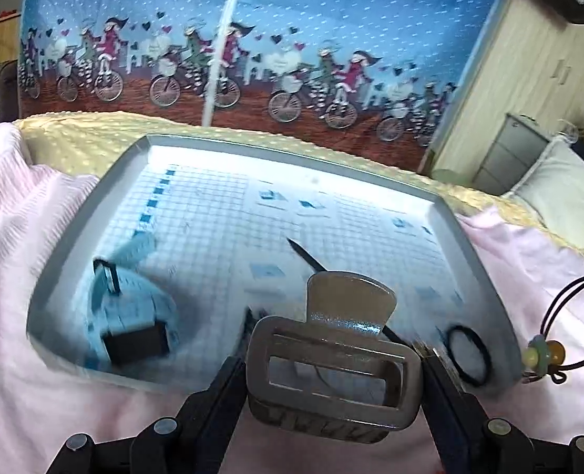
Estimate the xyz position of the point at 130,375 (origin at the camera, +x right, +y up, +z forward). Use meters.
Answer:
(-0.098, -0.077, 0.160)

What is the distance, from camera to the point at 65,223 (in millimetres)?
217

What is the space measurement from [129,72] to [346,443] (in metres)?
1.032

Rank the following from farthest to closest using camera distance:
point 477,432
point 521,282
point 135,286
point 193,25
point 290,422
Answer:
point 193,25
point 521,282
point 135,286
point 290,422
point 477,432

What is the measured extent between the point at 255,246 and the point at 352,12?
0.815 m

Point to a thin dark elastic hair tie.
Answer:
(571, 313)

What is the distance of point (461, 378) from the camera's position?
8.18 inches

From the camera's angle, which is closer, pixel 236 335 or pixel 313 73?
pixel 236 335

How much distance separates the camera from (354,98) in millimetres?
912

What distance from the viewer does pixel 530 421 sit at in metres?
0.176

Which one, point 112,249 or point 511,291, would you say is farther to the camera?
point 511,291

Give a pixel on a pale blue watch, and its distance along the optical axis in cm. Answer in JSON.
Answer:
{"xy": [128, 307], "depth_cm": 15.4}

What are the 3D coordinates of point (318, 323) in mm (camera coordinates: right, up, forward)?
(9, -31, 111)

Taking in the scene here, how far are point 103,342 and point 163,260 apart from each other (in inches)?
3.84

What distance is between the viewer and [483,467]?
0.051 metres

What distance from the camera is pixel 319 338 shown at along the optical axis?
0.333 ft

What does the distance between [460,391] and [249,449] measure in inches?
4.74

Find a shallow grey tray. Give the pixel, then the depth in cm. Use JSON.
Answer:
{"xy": [464, 268], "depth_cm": 29.6}

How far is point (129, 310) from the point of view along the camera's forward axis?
15.3cm

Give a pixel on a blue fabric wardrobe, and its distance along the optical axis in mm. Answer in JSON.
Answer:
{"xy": [328, 3], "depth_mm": 716}

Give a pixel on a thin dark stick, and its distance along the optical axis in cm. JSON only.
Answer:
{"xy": [307, 260], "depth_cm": 26.7}

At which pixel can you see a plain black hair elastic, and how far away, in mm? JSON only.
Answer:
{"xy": [470, 355], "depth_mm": 228}

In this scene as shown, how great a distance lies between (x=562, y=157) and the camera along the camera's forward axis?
0.663 metres
